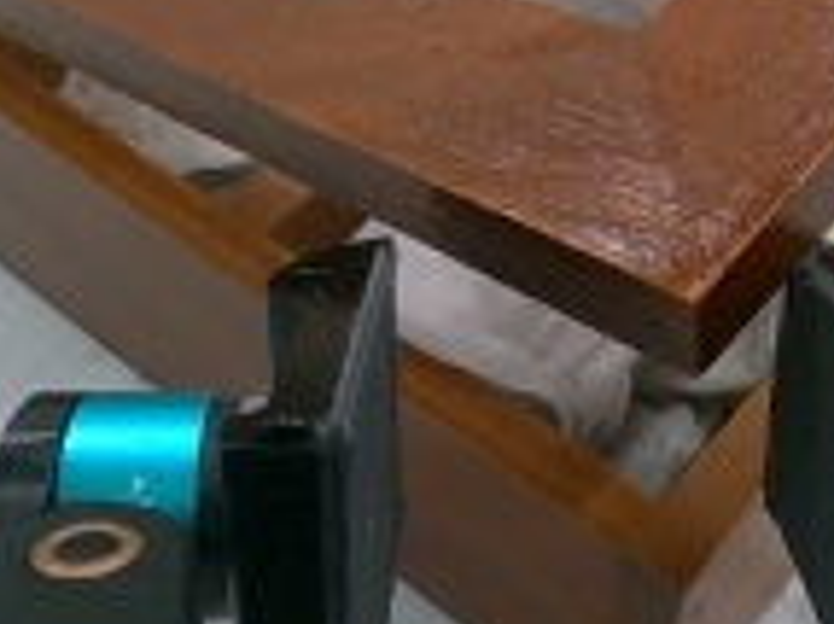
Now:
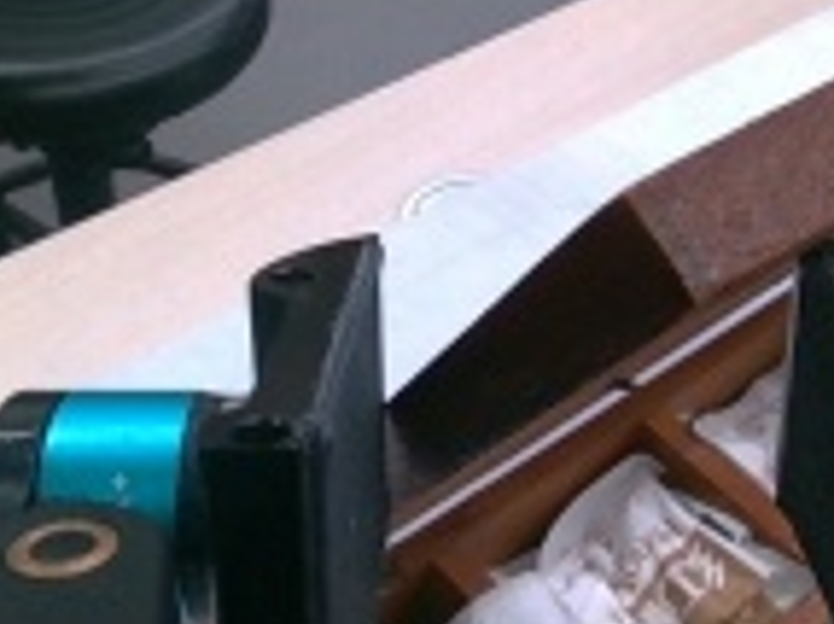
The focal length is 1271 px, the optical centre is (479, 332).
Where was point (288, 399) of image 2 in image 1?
on the gripper
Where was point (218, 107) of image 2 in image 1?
out of view
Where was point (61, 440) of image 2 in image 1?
on the gripper
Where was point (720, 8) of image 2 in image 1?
out of view
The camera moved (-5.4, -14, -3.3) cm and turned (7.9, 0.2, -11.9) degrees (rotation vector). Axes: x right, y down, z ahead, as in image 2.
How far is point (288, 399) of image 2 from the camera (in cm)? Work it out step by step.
Same point in image 1: it moves with the camera, so can't triangulate
Depth by eye ≈ 8.4 cm
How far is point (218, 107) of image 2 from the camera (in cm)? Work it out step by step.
Same point in image 1: out of view, so can't triangulate
Depth by eye ≈ 150.8 cm
